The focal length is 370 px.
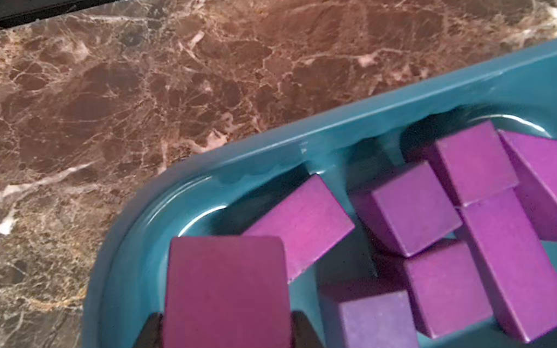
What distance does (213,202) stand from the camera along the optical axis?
0.175m

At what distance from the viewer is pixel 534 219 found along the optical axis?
0.194 metres

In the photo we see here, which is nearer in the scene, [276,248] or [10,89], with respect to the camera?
[276,248]

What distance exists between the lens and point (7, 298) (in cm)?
16.3

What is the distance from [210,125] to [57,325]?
11.3 centimetres

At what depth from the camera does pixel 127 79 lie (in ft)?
0.590

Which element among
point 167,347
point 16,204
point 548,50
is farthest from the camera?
point 16,204

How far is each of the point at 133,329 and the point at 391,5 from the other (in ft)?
0.654

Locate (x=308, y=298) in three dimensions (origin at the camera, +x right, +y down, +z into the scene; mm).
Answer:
(12, 54, 186)

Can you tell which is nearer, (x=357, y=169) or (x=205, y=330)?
(x=205, y=330)

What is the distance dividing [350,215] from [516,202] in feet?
0.250

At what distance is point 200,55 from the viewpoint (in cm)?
18.8

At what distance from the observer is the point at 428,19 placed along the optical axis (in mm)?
213

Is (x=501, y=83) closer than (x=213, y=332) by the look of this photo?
No

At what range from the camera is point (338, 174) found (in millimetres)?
191

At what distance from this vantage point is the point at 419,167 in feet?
0.556

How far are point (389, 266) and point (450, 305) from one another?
0.025 m

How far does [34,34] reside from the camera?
6.79 inches

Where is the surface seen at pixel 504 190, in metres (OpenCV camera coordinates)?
(0.104, 0.006, 0.191)

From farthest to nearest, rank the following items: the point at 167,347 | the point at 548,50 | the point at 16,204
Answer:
the point at 16,204
the point at 548,50
the point at 167,347

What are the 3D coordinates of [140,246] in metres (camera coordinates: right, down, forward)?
(-0.051, 0.025, 0.133)

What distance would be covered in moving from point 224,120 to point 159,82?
0.128 feet

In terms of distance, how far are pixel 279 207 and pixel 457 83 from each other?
0.279 feet
